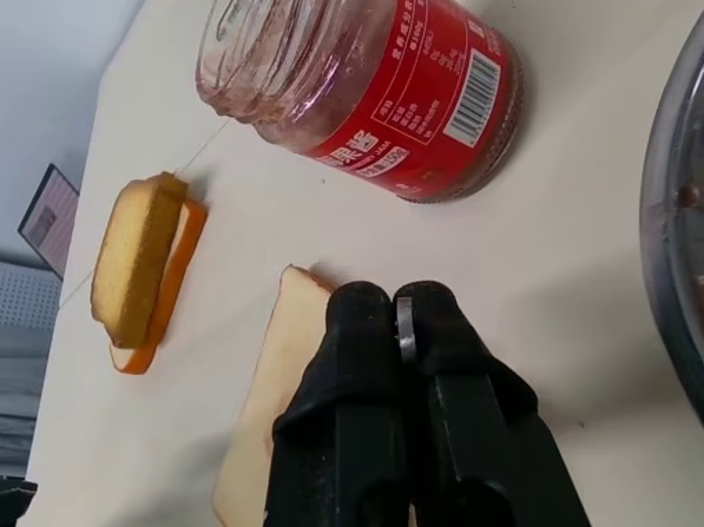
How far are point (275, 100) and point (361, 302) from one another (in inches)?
2.89

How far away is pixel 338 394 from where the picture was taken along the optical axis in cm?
6.4

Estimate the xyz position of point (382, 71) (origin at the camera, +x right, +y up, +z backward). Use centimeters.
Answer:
(0.8, 4.7, -13.4)

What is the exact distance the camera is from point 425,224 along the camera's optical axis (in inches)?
7.43

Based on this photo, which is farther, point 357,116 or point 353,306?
point 357,116

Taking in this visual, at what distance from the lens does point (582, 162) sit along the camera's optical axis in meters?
0.147

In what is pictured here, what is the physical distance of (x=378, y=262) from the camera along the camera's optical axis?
0.202m

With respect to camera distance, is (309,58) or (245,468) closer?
(309,58)

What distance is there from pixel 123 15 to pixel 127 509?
670mm

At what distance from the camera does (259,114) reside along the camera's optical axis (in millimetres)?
143

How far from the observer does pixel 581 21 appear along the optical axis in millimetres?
158

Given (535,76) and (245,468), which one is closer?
(535,76)

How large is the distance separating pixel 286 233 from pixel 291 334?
0.060 m

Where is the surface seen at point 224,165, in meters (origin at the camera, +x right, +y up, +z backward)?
(-0.081, 0.063, -0.348)

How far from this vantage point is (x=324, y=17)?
0.127 metres

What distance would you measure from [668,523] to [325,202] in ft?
0.551

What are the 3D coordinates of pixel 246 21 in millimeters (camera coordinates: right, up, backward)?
(-27, 62, -140)

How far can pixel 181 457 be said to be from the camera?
291 millimetres

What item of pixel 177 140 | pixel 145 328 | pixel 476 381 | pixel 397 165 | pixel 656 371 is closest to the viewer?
pixel 476 381

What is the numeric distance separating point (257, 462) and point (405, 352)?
0.159m

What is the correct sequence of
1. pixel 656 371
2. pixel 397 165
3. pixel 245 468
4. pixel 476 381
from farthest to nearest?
pixel 245 468, pixel 397 165, pixel 656 371, pixel 476 381

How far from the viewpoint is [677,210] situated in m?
0.107

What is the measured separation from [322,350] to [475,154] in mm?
102
